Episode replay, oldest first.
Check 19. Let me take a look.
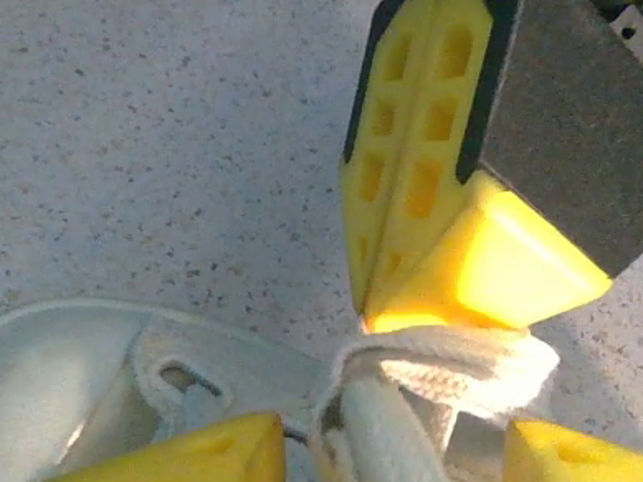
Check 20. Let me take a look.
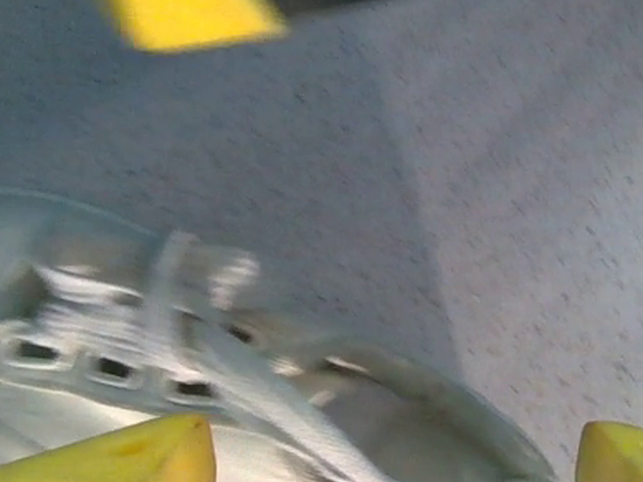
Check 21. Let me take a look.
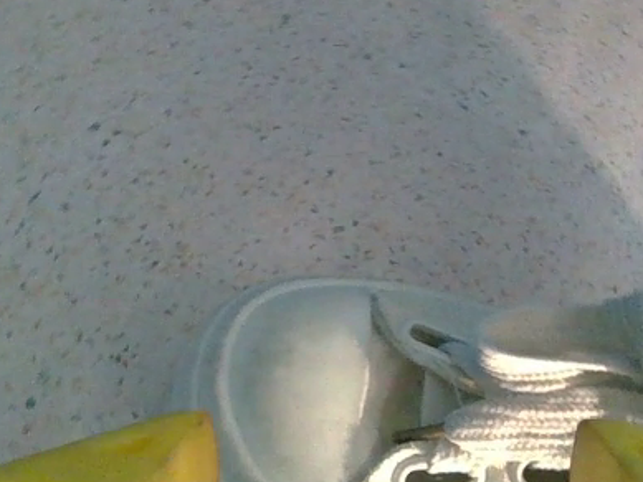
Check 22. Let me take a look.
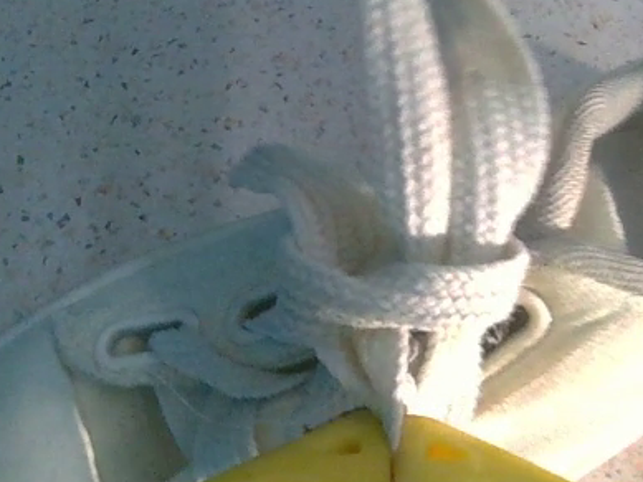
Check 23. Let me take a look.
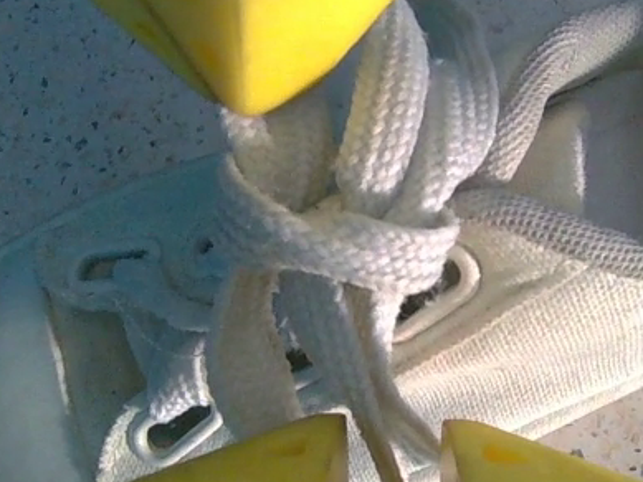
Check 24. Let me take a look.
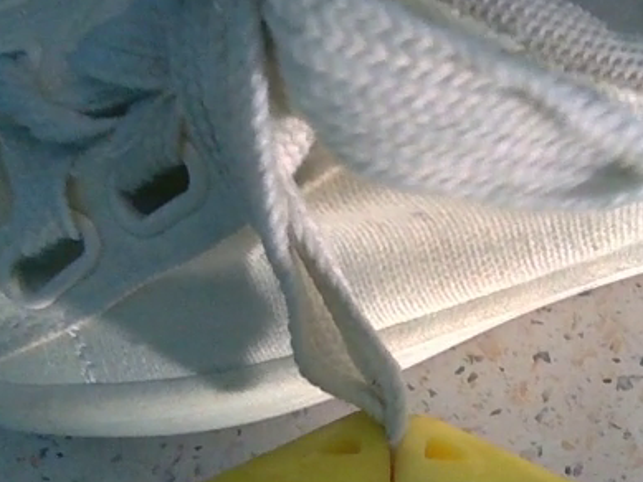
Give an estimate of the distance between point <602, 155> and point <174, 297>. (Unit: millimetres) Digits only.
73
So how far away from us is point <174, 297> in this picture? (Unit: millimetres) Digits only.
111
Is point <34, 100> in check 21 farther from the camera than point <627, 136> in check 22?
Yes
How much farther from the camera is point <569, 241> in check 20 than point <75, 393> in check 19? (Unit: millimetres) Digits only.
177
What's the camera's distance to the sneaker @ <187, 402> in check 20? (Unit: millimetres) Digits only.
195
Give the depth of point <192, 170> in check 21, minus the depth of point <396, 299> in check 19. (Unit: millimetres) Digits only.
153
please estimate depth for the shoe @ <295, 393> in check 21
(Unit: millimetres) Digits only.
171
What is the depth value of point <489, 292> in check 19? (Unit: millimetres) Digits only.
105
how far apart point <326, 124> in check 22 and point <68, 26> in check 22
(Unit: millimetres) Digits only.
102
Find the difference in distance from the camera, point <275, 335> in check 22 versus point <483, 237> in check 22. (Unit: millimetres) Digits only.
40
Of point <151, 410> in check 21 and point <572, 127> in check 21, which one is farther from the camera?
point <572, 127> in check 21
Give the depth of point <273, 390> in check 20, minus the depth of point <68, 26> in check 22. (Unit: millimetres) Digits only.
-64
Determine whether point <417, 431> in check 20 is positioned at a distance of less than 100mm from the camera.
No
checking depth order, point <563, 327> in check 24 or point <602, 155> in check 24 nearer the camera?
point <602, 155> in check 24
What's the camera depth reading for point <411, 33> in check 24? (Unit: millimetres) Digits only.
60
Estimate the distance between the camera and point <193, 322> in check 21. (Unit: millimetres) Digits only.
232
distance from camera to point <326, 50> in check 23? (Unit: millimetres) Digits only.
80
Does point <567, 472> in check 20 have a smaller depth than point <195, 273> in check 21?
No
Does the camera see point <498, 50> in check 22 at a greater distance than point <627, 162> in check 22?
No
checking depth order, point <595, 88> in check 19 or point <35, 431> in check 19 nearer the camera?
point <595, 88> in check 19
